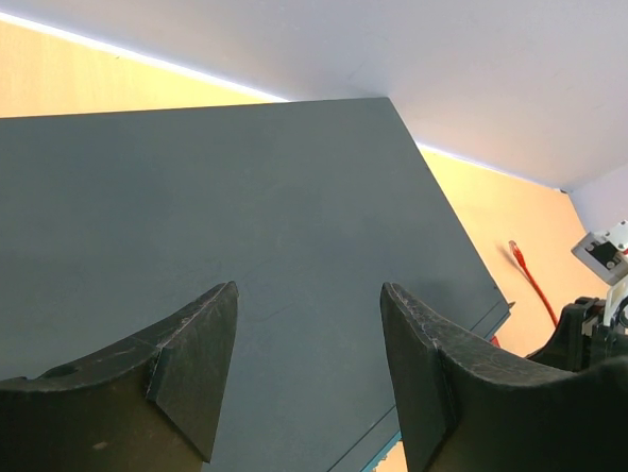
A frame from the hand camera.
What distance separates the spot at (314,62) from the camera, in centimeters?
~41.1 cm

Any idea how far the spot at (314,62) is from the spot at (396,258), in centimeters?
~20.9 cm

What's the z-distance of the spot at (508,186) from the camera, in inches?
~27.0 in

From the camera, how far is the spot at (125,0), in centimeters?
~31.8 cm

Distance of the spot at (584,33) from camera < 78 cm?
Yes

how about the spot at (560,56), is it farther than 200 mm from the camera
Yes

